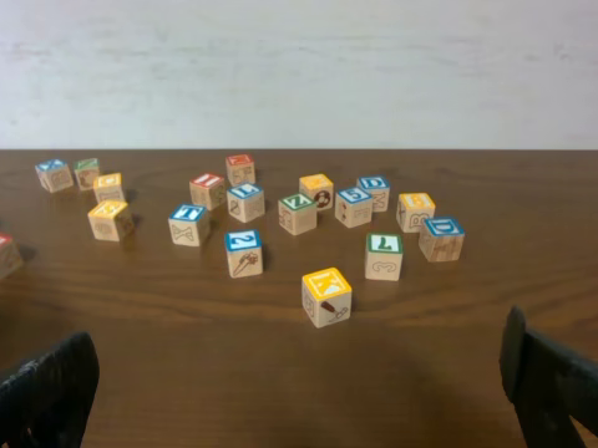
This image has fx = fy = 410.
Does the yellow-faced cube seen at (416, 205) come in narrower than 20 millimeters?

No.

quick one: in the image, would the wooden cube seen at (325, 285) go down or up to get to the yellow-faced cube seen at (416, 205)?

up

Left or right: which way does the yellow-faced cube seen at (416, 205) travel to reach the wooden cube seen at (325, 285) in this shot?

left

